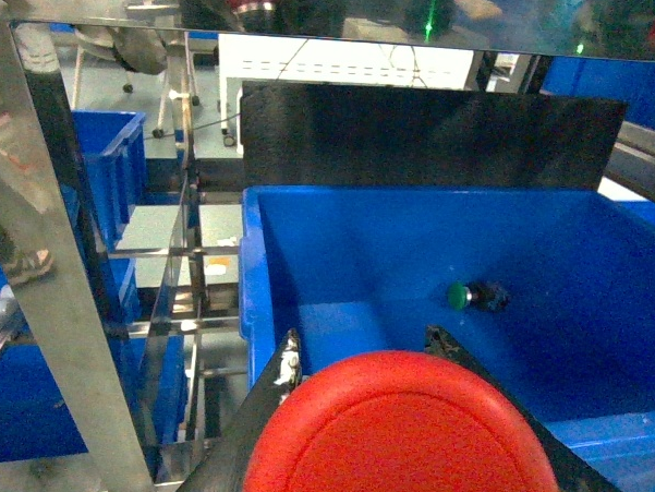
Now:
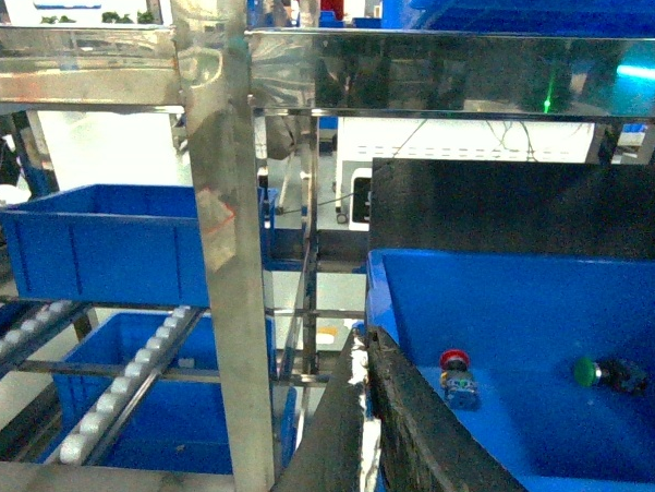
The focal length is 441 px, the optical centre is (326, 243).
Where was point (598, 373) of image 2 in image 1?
[469, 296]
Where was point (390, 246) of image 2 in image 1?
[267, 182]
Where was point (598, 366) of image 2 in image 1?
[469, 289]
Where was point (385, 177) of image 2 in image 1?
[257, 105]
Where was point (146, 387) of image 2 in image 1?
out of view
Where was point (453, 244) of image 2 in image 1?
[334, 178]
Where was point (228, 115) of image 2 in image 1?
out of view
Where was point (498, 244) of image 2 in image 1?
[380, 177]
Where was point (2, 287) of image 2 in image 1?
out of view
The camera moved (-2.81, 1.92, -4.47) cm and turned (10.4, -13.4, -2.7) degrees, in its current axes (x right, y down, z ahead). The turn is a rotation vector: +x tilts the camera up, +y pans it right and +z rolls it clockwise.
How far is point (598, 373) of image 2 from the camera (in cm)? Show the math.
In image 1: (469, 296)
Lens distortion: small
Corrected for the turn = (469, 296) rotated by (-10.4, 13.4, 2.7) degrees = (600, 402)
Shift in y = 402 - 373 = 29 px
Pixels from centre = 402 - 243 = 159 px
Depth = (focal length * move down - pixels from centre * move ahead) / shift = (441 * 1.92 - 159 * (-4.47)) / 29 = (846.72 - (-710.73)) / 29 = 1557.45 / 29 = 53.7 cm
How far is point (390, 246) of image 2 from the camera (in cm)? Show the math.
In image 1: (267, 182)
Lens distortion: small
Corrected for the turn = (267, 182) rotated by (-10.4, 13.4, 2.7) degrees = (372, 263)
Shift in x = 372 - 390 = -18 px
Pixels from centre = 372 - 326 = 46 px
Depth = (focal length * move right - pixels from centre * move ahead) / shift = (441 * (-2.81) - 46 * (-4.47)) / (-18) = (-1239.21 - (-205.62)) / (-18) = -1033.59 / (-18) = 57.4 cm
